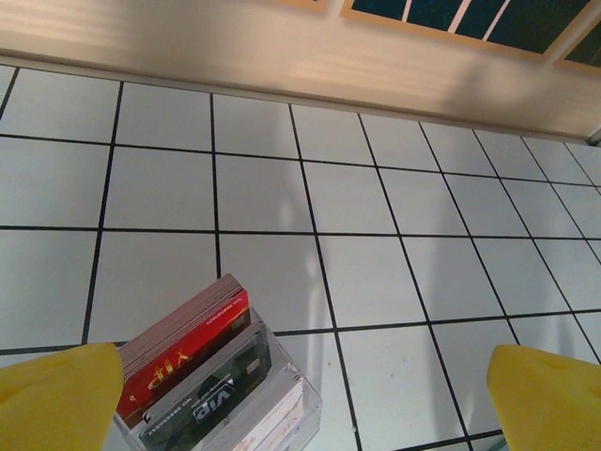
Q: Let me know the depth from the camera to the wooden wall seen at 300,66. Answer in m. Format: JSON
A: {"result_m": 0.480}
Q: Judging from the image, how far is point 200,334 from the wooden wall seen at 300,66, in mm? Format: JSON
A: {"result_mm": 380}
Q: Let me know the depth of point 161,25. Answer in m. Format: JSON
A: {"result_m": 0.411}
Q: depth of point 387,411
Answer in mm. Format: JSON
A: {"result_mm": 304}
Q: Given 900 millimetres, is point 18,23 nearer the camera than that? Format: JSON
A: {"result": true}
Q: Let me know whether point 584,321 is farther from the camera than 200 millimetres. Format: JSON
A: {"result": true}
